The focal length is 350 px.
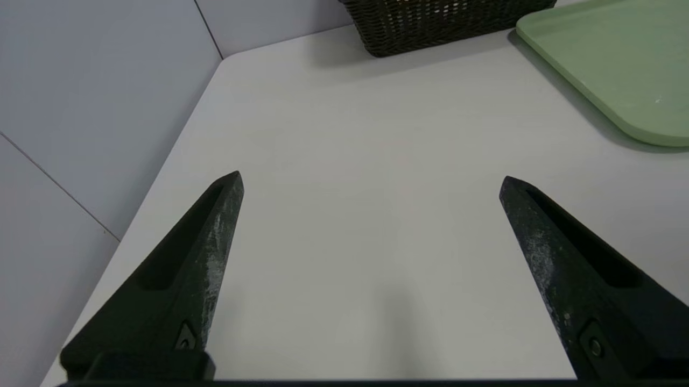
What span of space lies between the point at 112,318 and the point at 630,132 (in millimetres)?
321

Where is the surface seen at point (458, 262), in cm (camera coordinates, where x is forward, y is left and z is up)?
(21.5, -7.1, -4.1)

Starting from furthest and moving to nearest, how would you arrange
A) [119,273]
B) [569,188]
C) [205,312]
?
[119,273]
[569,188]
[205,312]

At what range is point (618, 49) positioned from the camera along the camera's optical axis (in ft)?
1.095

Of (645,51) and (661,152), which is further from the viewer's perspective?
(645,51)

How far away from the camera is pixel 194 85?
50.7cm

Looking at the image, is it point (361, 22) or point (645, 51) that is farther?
point (361, 22)

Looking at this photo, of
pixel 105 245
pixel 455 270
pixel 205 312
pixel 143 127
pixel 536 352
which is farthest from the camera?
pixel 143 127

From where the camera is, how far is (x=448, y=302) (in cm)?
19.8

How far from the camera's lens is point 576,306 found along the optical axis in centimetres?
8.1

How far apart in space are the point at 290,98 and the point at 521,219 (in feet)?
1.203

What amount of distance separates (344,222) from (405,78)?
21.7 cm

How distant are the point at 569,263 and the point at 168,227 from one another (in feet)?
1.005

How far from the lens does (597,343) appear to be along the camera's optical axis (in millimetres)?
75

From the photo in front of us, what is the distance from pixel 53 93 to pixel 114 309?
1.017 feet

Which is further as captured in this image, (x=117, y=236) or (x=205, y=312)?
(x=117, y=236)

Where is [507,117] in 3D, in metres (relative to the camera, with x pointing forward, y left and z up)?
(0.304, -0.144, 0.069)

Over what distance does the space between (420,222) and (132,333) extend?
0.666ft

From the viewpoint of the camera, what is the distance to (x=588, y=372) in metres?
0.079

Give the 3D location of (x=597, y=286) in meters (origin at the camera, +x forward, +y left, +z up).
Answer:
(0.074, -0.055, -0.020)

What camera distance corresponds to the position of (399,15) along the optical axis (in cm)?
40.6

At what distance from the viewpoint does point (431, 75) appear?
1.277 ft

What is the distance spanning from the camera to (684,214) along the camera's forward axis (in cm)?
20.2
